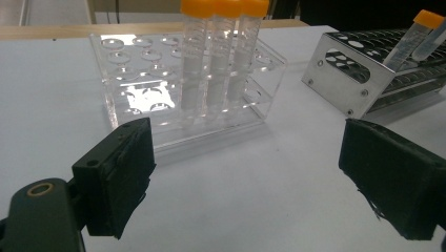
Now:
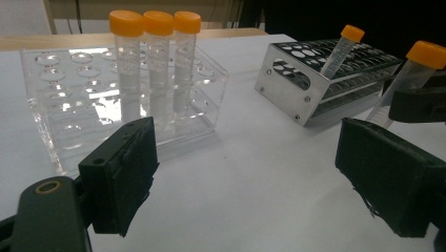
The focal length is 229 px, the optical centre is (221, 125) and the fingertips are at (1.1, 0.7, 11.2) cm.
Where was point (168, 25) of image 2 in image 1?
[238, 7]
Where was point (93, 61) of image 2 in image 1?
[153, 45]
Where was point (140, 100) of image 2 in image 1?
[199, 86]
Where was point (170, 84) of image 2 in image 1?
[229, 71]
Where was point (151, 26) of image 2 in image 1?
[221, 8]
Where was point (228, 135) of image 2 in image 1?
[279, 128]
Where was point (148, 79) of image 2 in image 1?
[209, 64]
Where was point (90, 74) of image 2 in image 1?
[153, 57]
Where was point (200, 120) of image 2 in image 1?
[250, 110]
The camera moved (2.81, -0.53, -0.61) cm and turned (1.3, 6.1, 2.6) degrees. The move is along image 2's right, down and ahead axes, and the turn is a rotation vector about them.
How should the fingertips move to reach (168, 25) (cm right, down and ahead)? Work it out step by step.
In image 1: (238, 7)
Lens distortion: small
With the camera's turn undone = (238, 7) rotated by (-1.3, -6.1, -2.6) degrees = (208, 14)
Parallax in x = 208 - 168 = 40 px
Pixels from centre = 208 - 221 = -13 px
Depth = (focal length * move right - pixels from centre * move ahead) / parallax = (229 * 2.81 - (-13) * (-0.61)) / 40 = (643.49 - 7.93) / 40 = 635.56 / 40 = 15.9 cm
Right of the camera = (x - centre x) * depth / focal length = (168 - 221) * 15.9 / 229 = -3.7 cm
Down from the camera = (y - centre y) * depth / focal length = (25 - 125) * 15.9 / 229 = -6.9 cm
From the fingertips = (right, down, depth) - fingertips = (-3.7, -6.9, 15.9) - (1.1, 0.7, 11.2) = (-4.8, -7.6, 4.7) cm
Between the fingers? no
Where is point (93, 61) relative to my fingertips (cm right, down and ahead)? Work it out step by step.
In image 1: (153, 45)
Lens distortion: small, but there's too little parallax to triangulate reliably
Depth ~ 19.3 cm
Right of the camera ~ -11.0 cm
Down from the camera ~ -5.5 cm
From the fingertips = (right, down, depth) - fingertips = (-11.0, -5.5, 19.3) - (1.1, 0.7, 11.2) = (-12.1, -6.2, 8.1) cm
Between the fingers? no
